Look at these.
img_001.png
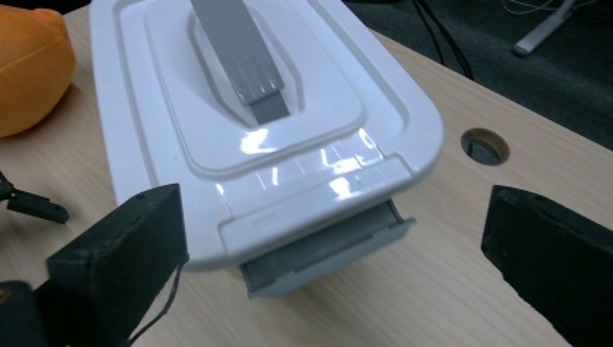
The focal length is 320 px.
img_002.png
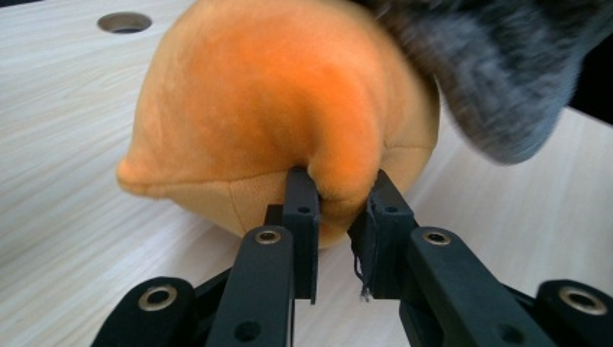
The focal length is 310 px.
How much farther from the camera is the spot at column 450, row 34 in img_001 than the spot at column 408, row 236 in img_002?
141.2 centimetres
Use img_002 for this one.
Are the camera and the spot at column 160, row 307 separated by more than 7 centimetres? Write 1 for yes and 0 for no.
0
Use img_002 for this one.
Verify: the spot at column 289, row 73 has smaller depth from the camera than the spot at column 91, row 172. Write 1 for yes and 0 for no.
1
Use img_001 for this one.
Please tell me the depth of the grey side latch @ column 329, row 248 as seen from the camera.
15.5 centimetres
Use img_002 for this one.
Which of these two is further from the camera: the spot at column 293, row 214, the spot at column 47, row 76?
the spot at column 47, row 76
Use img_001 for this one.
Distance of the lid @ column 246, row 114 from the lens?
17.2 centimetres
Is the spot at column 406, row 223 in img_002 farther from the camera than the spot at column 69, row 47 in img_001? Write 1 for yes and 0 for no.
0
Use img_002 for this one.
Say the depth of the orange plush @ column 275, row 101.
9.8 centimetres
